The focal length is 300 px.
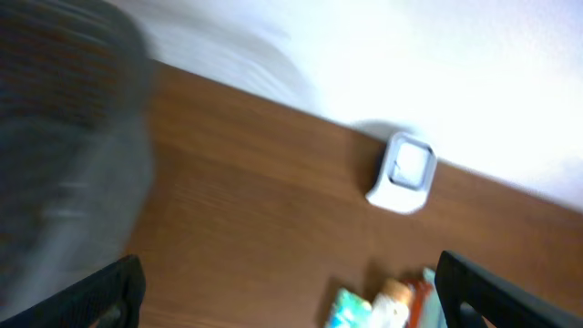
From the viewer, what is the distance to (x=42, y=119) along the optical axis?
446mm

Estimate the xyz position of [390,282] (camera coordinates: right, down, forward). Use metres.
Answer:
(0.165, 0.198, 0.499)

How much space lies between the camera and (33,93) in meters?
0.396

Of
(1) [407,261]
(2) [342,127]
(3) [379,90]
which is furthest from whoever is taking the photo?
(2) [342,127]

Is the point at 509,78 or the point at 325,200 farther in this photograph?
the point at 325,200

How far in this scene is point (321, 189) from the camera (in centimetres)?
55.2

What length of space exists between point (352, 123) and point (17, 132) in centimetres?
55.2

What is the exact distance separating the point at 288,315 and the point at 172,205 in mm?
257

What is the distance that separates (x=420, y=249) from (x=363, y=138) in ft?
0.788

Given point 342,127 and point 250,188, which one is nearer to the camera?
point 250,188

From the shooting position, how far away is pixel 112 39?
260mm

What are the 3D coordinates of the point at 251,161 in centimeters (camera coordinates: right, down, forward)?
(-7.4, -0.8, 53.9)

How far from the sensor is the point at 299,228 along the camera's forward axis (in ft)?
1.701

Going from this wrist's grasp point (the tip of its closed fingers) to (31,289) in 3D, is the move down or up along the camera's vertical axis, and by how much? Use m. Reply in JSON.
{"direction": "down", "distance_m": 0.045}

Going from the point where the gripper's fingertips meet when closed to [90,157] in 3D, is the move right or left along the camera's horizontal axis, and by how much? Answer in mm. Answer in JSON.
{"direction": "left", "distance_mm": 144}

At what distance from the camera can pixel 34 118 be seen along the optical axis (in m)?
0.443

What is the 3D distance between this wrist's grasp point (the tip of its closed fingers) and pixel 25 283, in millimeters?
195

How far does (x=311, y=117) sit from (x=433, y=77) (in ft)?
0.776

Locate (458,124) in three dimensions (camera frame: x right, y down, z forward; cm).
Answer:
(29.4, -7.4, 52.1)

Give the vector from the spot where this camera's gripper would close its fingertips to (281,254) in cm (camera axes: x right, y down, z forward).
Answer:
(-1.8, 11.5, 40.1)

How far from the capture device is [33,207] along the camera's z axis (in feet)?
1.346

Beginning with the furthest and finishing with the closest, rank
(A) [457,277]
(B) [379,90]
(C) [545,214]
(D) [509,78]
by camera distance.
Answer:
(C) [545,214]
(B) [379,90]
(D) [509,78]
(A) [457,277]

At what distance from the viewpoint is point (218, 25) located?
0.449 meters

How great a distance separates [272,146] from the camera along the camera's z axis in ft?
1.831

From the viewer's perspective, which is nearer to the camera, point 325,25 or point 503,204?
point 325,25

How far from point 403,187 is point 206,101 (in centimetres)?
39.2

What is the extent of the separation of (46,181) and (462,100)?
2.099 ft
